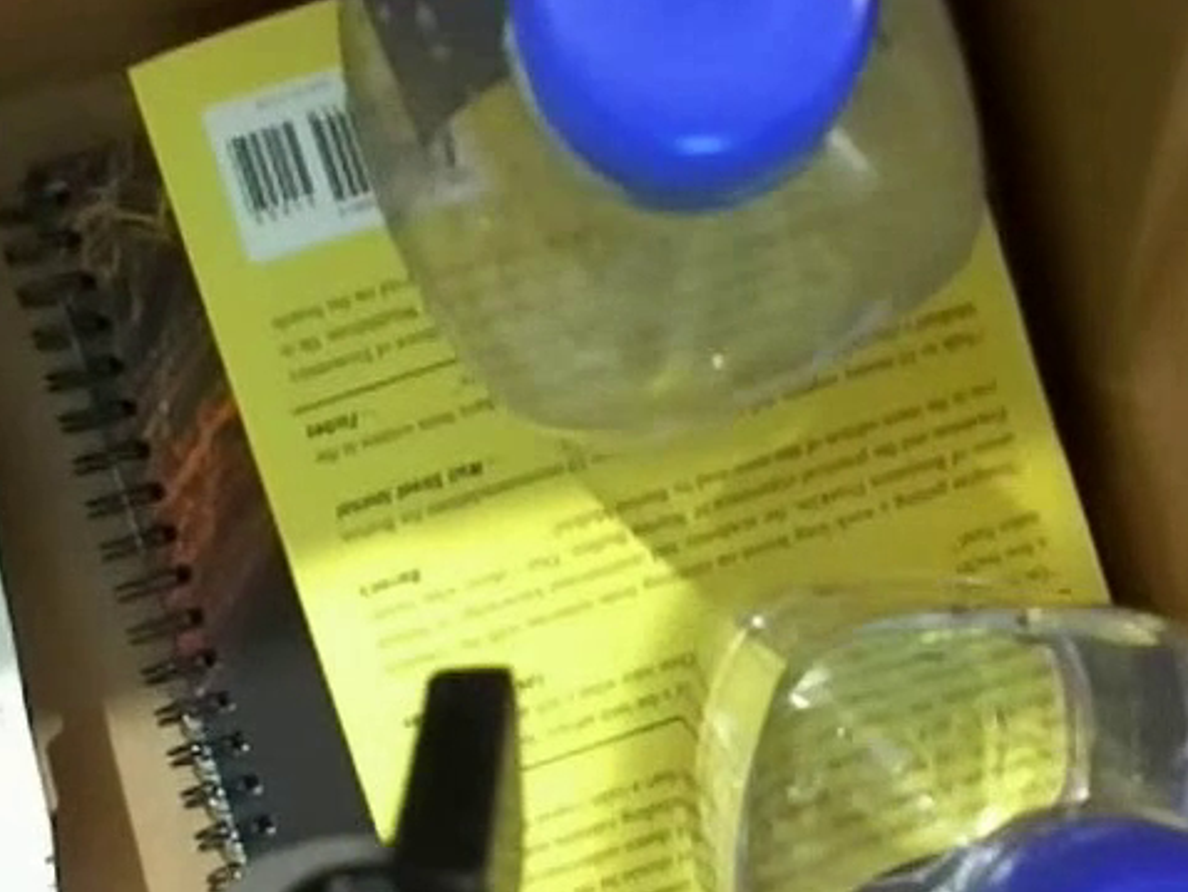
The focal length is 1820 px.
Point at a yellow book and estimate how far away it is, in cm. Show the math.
Position in the image: (493, 547)
Edge pixels: (297, 582), (1027, 343)
Apparent span = sqrt((1027 - 297)^2 + (582 - 343)^2) = 768 px
True span: about 13.7 cm
Depth = focal length * true span / apparent span = 1820 * 13.7 / 768 = 32.5 cm
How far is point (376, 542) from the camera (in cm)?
32.5
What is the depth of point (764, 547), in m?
0.323
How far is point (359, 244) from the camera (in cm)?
32.7
